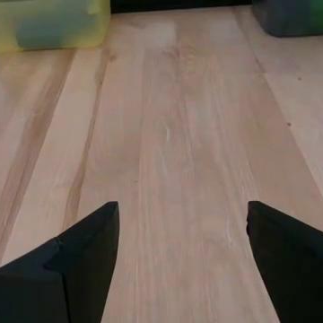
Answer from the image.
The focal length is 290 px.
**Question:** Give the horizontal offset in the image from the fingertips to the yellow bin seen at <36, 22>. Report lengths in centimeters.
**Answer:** 16.2 centimeters to the left

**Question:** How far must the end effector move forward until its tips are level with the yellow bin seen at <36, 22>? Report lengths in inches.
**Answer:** 12.4 inches

